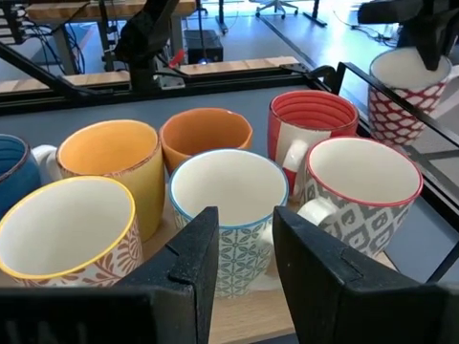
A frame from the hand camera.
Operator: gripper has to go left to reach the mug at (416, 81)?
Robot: no
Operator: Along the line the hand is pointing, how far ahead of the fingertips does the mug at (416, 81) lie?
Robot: 0.289 meters
